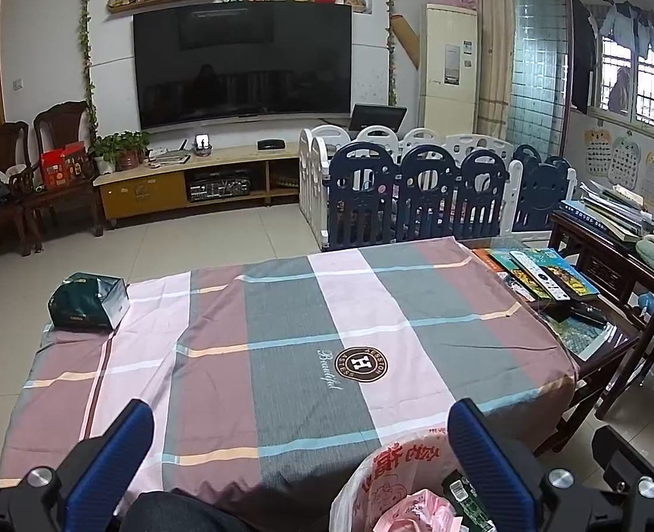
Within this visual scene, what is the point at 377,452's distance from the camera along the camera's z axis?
38.3cm

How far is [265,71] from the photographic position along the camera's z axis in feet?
7.99

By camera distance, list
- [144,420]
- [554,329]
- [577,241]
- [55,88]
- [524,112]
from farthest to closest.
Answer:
[524,112] > [55,88] > [577,241] > [554,329] > [144,420]

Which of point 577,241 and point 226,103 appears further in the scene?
point 226,103

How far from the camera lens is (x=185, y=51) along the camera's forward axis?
2.17 meters

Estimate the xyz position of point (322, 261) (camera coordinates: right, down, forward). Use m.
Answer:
(-0.009, -0.011, 0.831)

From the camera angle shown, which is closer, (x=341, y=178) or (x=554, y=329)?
(x=554, y=329)

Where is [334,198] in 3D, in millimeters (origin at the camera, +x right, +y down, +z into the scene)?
(40, -337, 1780)

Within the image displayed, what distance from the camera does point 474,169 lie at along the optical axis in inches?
73.75

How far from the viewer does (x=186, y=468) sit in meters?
0.36

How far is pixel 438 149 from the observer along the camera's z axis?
1778mm

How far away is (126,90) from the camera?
2189 mm

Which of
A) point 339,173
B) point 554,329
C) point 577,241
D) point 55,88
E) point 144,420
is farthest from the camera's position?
point 55,88

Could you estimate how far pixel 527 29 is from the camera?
2.24 metres

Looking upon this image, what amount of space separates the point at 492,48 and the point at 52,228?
388.1cm

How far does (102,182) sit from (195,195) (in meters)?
0.67

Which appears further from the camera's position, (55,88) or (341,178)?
(55,88)

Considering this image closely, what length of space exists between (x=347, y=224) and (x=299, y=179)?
0.76 m

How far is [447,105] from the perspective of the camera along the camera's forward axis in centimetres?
257.2

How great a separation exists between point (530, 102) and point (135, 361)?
322.0 centimetres

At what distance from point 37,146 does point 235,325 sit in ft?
9.23

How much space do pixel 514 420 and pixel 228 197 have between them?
2.32 meters

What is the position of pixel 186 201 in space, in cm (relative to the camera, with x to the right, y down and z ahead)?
(-95.2, -45.7, 233.5)
